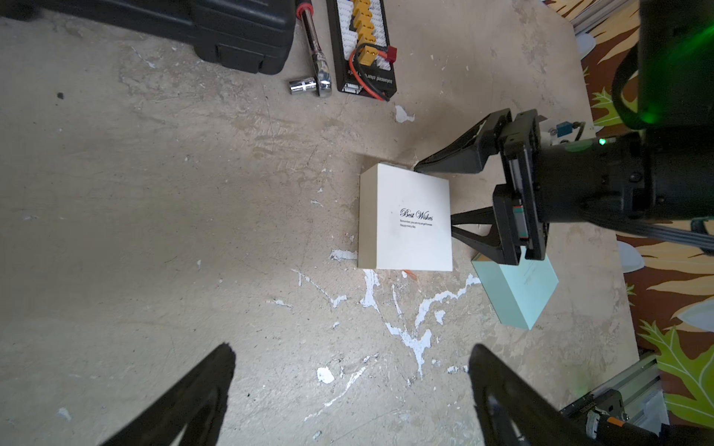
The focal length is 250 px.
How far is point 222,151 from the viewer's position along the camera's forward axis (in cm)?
20.8

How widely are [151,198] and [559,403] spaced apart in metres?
0.55

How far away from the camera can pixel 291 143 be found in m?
0.24

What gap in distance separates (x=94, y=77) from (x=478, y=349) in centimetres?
28.3

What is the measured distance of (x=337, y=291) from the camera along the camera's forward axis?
23.4cm

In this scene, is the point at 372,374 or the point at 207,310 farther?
the point at 372,374

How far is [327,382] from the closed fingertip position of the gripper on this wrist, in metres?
0.15

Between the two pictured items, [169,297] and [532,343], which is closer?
[169,297]

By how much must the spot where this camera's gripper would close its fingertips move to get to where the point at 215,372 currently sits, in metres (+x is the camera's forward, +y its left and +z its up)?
(-0.012, 0.046, 0.003)

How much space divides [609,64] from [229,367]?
3.050 ft

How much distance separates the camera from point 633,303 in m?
0.55

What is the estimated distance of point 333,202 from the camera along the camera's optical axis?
246mm

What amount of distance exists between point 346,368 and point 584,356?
0.43 metres

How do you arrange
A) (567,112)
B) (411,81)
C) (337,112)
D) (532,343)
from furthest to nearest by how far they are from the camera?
(567,112)
(532,343)
(411,81)
(337,112)

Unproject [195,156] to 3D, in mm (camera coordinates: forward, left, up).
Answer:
(198, 126, 47)

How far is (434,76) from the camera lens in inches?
13.49

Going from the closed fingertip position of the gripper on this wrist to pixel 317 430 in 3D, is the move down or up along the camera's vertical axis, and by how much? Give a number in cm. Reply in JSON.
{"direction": "down", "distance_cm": 11.5}

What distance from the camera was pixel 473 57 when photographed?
0.39m

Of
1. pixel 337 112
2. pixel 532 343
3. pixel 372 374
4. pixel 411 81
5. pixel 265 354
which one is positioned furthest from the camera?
pixel 532 343

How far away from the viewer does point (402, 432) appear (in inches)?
9.58

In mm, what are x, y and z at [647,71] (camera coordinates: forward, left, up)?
(127, -150, 71)

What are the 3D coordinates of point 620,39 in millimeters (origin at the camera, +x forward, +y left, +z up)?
(587, -627, 396)

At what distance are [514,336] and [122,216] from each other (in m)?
0.44

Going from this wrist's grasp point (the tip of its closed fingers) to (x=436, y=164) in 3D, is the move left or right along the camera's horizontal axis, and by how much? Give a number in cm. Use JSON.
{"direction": "right", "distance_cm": 7.4}

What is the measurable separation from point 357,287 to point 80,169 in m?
0.22

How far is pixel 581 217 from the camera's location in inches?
6.93
